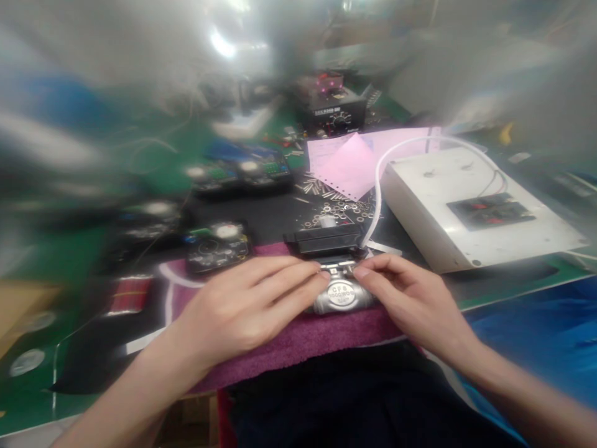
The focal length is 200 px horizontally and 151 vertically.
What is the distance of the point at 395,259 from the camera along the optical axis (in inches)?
7.96

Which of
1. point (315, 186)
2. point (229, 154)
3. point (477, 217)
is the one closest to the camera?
point (477, 217)

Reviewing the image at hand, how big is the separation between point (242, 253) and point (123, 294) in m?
0.166

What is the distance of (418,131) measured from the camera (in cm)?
35.3

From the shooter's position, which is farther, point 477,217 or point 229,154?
point 229,154

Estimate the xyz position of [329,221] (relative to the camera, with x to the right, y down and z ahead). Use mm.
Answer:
(37, -4, 229)

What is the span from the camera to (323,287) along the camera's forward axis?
18.2 centimetres

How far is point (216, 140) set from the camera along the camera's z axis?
0.482 meters

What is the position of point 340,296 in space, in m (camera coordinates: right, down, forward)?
(0.042, 0.096, 0.191)

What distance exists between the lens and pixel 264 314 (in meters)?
0.141

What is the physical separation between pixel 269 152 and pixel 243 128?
135 mm

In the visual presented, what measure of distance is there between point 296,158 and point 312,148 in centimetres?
4.5

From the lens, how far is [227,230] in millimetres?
243

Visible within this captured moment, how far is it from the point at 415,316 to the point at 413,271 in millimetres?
52

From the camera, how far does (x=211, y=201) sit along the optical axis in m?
0.361

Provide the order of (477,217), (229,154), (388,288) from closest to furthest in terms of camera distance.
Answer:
(388,288), (477,217), (229,154)

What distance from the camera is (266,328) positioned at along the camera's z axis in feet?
0.450

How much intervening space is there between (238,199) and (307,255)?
0.213 meters

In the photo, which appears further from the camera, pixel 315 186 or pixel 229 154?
pixel 229 154

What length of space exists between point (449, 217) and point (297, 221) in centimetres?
20.1

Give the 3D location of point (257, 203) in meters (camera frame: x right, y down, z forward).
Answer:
(-0.073, -0.047, 0.348)

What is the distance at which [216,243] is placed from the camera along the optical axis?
0.847 ft
